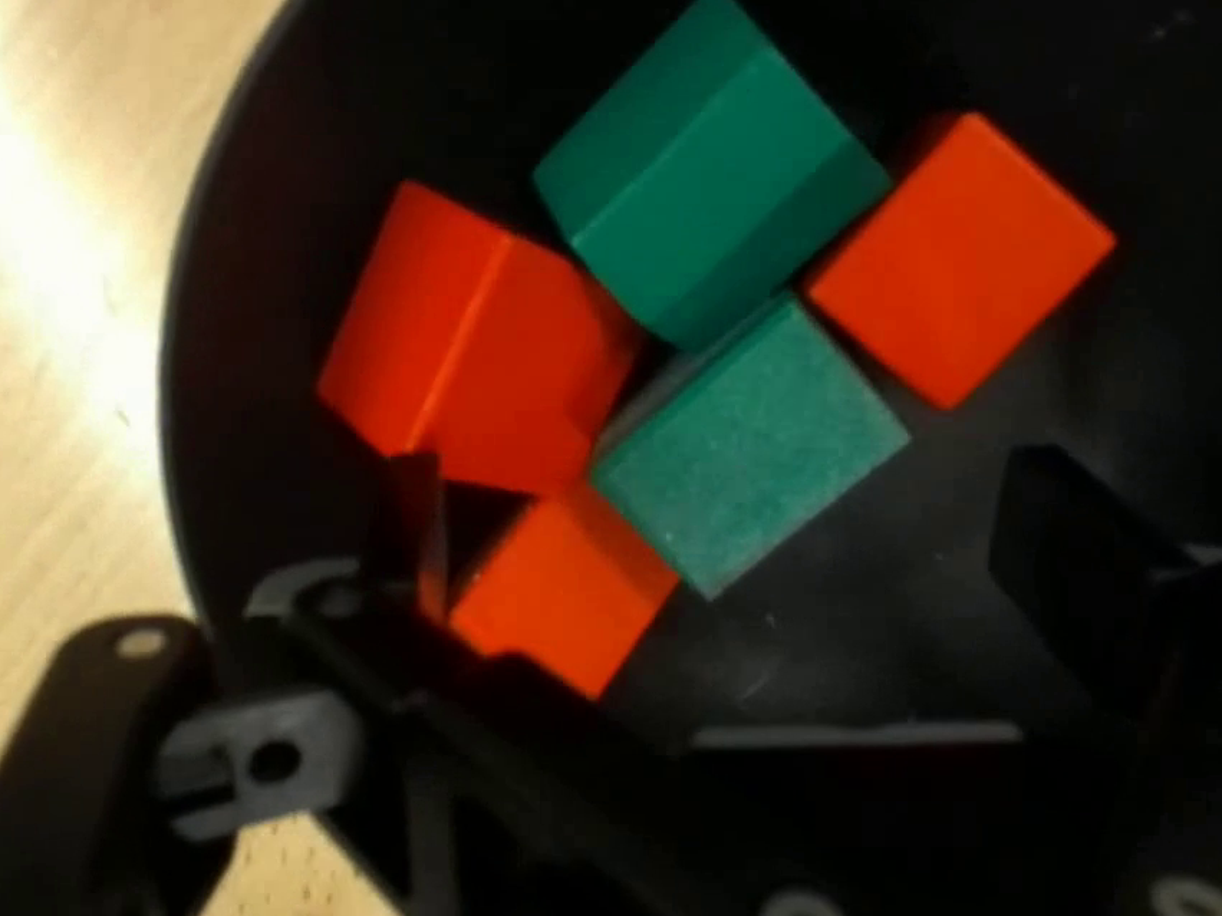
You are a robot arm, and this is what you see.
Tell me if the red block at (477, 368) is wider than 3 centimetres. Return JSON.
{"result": true}
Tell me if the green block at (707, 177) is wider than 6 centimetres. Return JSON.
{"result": false}
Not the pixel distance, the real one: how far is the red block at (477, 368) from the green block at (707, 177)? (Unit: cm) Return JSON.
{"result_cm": 4.0}
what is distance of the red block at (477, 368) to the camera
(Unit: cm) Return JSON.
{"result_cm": 14.6}
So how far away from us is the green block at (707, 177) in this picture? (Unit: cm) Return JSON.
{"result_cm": 13.9}
